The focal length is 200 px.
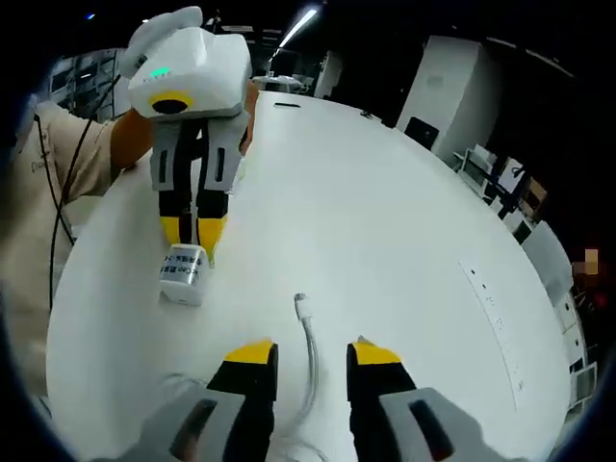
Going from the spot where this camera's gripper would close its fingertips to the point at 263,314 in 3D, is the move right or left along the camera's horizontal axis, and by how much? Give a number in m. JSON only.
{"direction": "left", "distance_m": 0.051}

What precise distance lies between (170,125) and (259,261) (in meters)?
0.149

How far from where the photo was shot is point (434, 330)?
0.180 m

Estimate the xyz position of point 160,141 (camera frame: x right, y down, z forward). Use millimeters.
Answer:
(-119, -81, 112)

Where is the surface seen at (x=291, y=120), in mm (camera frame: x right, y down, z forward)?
(-67, -418, 598)

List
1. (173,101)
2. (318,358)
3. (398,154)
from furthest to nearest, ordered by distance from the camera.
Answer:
(398,154)
(318,358)
(173,101)

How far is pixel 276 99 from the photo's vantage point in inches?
36.63

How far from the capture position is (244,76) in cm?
8.8

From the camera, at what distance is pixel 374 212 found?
0.304 m

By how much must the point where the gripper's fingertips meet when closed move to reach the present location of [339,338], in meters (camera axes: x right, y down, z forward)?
(0.013, 0.024, 0.031)

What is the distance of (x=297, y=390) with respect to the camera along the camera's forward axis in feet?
0.399

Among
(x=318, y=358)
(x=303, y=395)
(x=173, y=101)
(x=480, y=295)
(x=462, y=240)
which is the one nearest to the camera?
(x=173, y=101)

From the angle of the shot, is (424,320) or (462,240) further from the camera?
(462,240)

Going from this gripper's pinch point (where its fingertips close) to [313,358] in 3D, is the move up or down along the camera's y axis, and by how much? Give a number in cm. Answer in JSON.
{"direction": "down", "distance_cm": 3.4}

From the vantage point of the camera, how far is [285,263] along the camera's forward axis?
0.200 metres

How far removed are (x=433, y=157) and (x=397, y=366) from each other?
1108 millimetres

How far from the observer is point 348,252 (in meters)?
0.230

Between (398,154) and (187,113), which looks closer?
(187,113)

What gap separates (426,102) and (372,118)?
1705 mm

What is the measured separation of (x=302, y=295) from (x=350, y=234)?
0.110 m

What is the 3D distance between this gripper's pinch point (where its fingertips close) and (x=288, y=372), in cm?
4.9

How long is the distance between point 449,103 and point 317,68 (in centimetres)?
387.2

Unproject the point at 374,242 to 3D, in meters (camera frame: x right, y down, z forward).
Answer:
(0.083, -0.003, 0.255)

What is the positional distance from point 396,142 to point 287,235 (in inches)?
31.83

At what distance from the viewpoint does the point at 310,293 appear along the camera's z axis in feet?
0.602

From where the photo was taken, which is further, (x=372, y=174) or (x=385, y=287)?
(x=372, y=174)

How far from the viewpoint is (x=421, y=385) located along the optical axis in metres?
0.135
